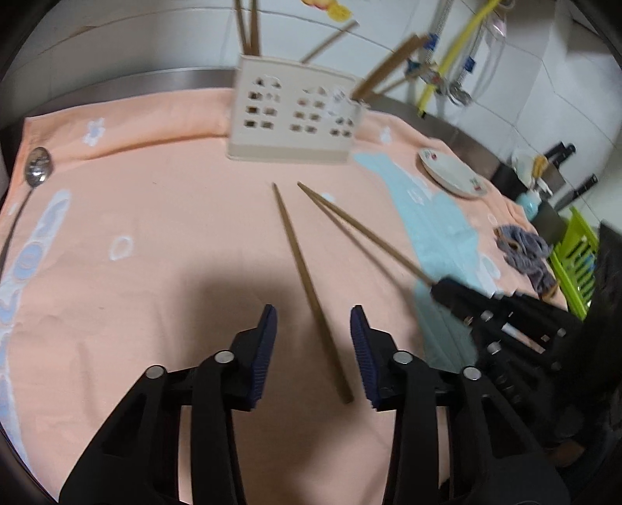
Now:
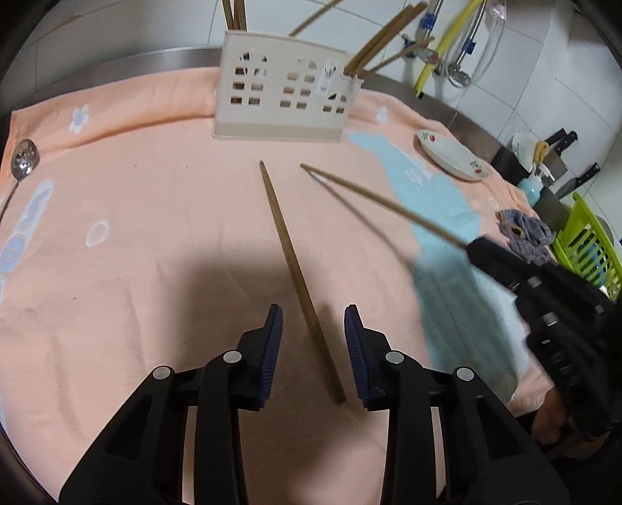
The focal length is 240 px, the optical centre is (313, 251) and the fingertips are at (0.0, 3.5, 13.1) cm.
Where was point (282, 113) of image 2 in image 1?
[292, 136]
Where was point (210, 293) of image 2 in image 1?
[233, 306]
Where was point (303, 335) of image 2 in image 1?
[315, 342]
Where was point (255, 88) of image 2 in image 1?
[267, 113]
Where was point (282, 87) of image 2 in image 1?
[293, 112]
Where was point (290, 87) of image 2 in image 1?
[301, 112]
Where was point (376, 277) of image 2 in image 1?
[380, 291]
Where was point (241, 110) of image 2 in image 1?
[255, 133]
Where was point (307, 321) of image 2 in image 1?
[319, 330]
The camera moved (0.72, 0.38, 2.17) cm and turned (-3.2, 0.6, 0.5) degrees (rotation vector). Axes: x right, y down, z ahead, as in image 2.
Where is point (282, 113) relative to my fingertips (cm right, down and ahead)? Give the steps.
Same point in image 1: (292, 136)
Lens distortion: too large to triangulate
Depth by eye ≈ 26.8 cm
Right of the camera ≈ -4.0 cm
Down from the camera ≈ -17.6 cm
Offset = (right, down, depth) − fingertips = (-4.0, -17.6, 26.8) − (0.0, 3.5, 13.1) = (-4.0, -21.1, 13.7) cm
Is that point where the fingertips would close? no
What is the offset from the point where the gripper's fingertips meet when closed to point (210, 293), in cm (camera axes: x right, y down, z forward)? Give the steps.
Same point in image 1: (233, 306)
Lens distortion: too large to triangulate
Depth by eye ≈ 14.3 cm
Right of the camera ≈ -6.6 cm
Down from the camera ≈ 2.7 cm
Offset = (right, down, depth) − fingertips = (-6.6, 2.7, 14.3) − (0.0, 3.5, 13.1) = (-6.6, -0.8, 1.2) cm
Is that point where the fingertips would close? no
